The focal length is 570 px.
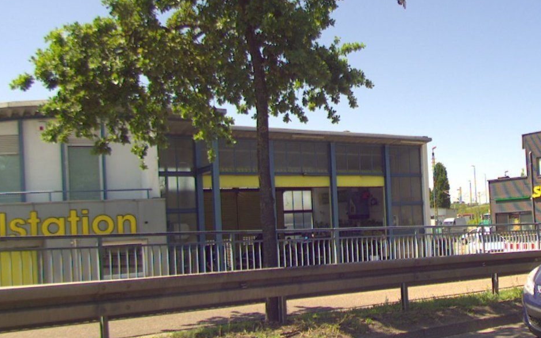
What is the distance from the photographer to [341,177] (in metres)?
25.5

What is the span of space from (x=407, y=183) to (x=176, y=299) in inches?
965

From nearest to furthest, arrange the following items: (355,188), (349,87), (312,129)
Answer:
1. (349,87)
2. (312,129)
3. (355,188)

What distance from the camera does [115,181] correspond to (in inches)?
764

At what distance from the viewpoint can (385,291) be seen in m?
10.4

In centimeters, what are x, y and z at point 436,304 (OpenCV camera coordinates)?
(234, 185, 775)

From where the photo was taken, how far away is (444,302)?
25.9 feet

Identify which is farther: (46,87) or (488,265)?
(488,265)

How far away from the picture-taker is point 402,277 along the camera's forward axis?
7118 millimetres

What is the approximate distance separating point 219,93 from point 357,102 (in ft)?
10.1

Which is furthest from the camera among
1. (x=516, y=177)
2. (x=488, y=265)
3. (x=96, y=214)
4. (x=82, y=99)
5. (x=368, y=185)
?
(x=516, y=177)

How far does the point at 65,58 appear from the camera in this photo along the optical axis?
6415mm

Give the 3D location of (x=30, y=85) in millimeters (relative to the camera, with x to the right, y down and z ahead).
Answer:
(-2542, -848, 6577)

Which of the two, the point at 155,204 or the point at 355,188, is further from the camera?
the point at 355,188

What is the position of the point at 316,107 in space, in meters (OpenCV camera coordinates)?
(0.80, -0.99, 9.64)

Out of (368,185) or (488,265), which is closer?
(488,265)

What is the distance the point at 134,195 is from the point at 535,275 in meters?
15.3

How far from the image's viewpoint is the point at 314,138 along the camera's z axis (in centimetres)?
2490

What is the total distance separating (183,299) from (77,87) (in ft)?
8.34

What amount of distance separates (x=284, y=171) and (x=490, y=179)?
20.4 metres

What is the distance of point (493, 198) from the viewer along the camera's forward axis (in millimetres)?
38085

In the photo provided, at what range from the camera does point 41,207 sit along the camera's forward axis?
57.5ft

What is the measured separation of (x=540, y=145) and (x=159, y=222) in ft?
86.7
